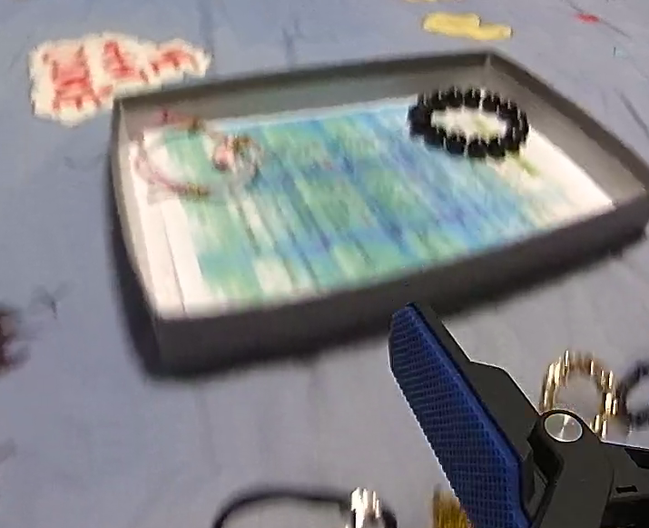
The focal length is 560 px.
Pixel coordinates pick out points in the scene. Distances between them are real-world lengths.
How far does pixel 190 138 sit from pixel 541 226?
22.3 centimetres

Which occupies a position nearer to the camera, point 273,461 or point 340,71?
point 273,461

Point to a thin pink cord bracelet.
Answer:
(199, 159)

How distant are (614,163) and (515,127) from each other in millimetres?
78

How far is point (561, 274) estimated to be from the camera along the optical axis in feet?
0.916

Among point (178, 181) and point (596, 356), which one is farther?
point (178, 181)

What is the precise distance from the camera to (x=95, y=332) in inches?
8.85

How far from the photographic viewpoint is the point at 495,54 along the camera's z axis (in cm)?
40.4

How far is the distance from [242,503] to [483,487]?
4.70 inches

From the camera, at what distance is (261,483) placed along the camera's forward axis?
0.186 m

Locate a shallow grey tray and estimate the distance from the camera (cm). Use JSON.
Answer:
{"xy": [358, 323], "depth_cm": 23.6}

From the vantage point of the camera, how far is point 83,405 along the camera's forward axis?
0.191 m

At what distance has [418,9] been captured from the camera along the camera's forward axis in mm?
568

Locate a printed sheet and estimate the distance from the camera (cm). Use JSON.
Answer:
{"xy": [358, 197], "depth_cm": 31.5}

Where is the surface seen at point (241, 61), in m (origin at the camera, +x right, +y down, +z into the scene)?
(-0.065, -0.166, 0.435)

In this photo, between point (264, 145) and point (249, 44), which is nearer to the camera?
point (264, 145)

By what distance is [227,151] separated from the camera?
335 millimetres

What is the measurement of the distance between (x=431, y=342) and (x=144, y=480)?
0.402 ft

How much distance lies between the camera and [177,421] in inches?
7.83

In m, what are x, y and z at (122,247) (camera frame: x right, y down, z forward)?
(-0.100, -0.007, 0.265)

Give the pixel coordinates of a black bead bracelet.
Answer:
[468,123]
